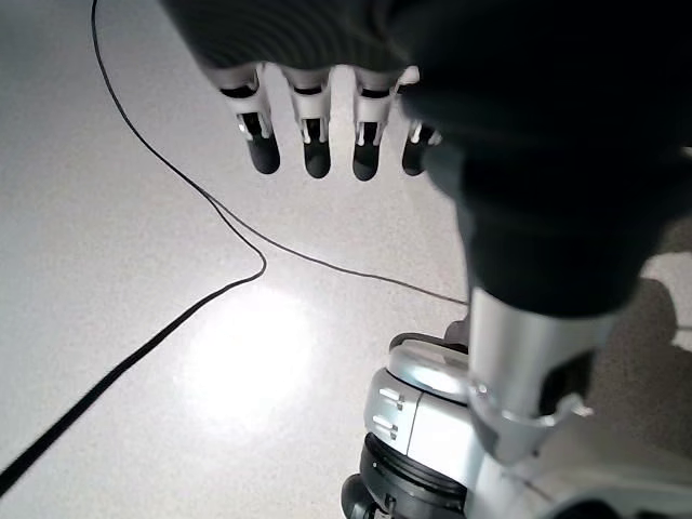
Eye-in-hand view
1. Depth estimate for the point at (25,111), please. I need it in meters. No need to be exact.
The point at (25,111) is at a depth of 0.78 meters.
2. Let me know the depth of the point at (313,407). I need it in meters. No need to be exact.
The camera is separated from the point at (313,407) by 0.56 meters.
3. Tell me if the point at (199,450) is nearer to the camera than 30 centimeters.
no
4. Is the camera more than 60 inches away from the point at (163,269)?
no
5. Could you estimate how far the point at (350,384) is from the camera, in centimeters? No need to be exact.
From the lens, the point at (350,384) is about 56 centimeters away.
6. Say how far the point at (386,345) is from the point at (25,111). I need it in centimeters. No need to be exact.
The actual distance between the point at (386,345) and the point at (25,111) is close to 97 centimeters.
